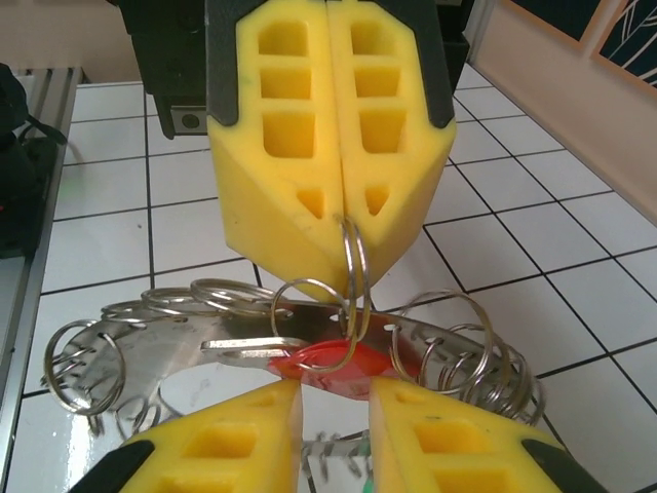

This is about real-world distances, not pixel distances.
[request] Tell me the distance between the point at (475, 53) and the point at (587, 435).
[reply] 29.6 in.
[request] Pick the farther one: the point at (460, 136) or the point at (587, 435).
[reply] The point at (460, 136).
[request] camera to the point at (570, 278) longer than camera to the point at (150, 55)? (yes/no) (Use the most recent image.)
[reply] Yes.
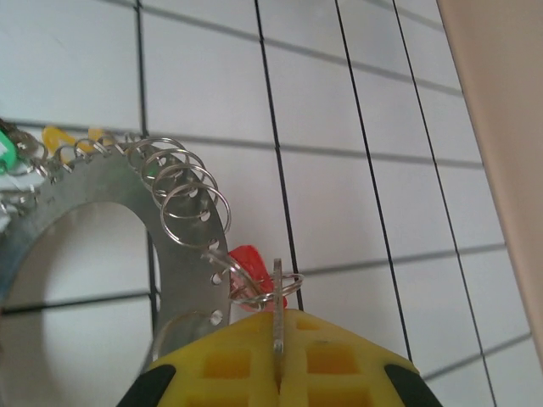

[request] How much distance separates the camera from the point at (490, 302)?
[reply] 13.7 in.
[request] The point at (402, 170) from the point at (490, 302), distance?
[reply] 6.7 in.
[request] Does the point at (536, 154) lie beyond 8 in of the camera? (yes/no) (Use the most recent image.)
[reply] Yes.
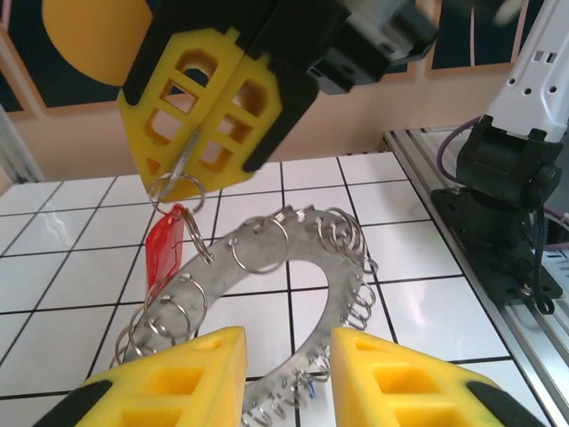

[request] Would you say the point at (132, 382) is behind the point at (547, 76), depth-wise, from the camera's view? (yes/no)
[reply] No.
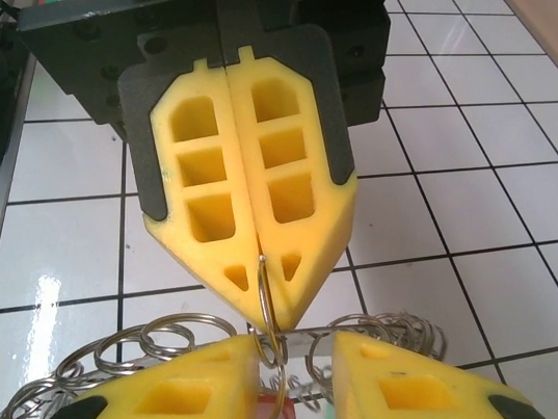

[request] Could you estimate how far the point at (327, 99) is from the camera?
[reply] 3.8 in.
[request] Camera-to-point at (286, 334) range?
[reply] 3.7 in.
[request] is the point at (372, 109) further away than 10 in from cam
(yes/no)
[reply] No.
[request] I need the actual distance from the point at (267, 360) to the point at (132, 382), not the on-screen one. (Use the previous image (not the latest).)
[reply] 11.5 in.
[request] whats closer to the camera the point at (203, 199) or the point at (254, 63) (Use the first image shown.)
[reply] The point at (254, 63).
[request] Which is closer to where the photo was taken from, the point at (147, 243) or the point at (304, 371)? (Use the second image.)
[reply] The point at (304, 371).
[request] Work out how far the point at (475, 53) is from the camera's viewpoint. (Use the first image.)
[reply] 32.6 in.
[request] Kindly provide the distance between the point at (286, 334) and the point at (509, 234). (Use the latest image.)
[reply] 15.6 in.
